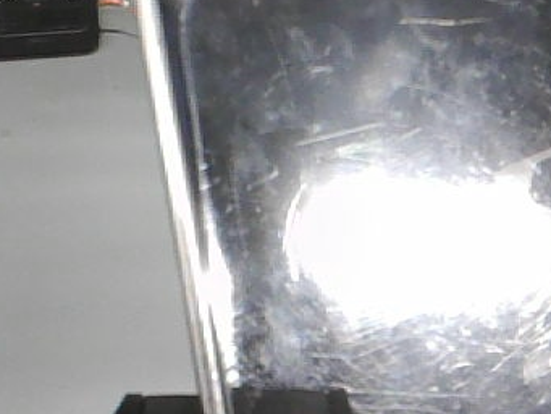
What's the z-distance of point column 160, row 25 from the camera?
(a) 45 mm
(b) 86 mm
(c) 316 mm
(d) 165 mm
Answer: d
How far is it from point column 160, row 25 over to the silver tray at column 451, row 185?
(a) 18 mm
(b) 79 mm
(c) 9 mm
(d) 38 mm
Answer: b
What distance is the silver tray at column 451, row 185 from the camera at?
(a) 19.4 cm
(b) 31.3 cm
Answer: a
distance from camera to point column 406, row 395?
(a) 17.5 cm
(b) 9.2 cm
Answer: a
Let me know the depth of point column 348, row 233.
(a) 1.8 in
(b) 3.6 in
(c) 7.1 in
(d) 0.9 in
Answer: c
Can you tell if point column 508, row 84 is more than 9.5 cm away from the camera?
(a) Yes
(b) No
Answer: a
